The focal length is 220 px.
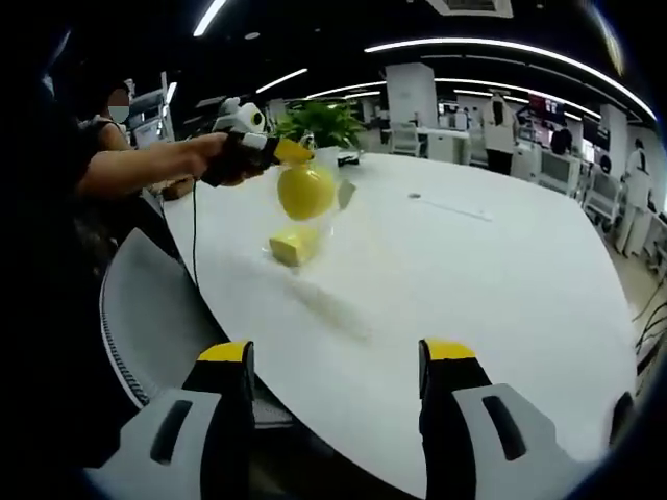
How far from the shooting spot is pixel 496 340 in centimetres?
21.1

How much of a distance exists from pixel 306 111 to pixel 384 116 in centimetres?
507.2

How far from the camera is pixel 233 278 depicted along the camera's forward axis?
390 millimetres

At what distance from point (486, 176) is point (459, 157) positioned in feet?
7.972

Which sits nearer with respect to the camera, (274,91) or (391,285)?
(391,285)

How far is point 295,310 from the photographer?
31.1 cm

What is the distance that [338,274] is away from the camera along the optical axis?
0.371m

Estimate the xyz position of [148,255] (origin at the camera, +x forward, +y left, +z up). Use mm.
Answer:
(322, 372, -18)

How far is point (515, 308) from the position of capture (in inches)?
9.42

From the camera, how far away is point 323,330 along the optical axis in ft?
0.905

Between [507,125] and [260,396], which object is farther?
[507,125]

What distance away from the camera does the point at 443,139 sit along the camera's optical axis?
2.540 metres

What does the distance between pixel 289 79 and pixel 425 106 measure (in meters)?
3.466

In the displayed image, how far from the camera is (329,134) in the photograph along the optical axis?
0.773 metres

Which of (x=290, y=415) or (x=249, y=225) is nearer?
(x=290, y=415)

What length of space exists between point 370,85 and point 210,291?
231.78 inches

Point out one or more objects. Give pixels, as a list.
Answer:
- clear bag [294, 246]

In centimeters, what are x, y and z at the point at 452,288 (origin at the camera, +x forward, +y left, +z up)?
(30.5, -18.3, -6.5)
